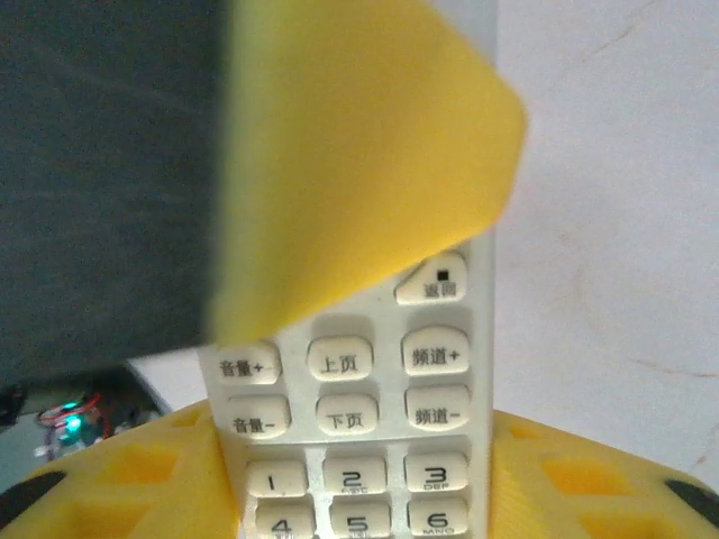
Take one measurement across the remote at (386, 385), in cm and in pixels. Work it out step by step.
True span ≈ 4.4 cm
Edges: (208, 385), (490, 385)
Span in the image = 490 - 208 = 282 px
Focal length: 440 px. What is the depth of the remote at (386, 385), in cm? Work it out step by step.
Distance from the camera = focal length · true span / span in the image = 440 · 4.4 / 282 = 6.9 cm
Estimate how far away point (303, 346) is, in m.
0.067
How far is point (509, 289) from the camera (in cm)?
22.3
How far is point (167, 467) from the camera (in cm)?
7.1
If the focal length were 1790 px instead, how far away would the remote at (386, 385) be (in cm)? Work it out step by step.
Distance from the camera = focal length · true span / span in the image = 1790 · 4.4 / 282 = 27.9 cm
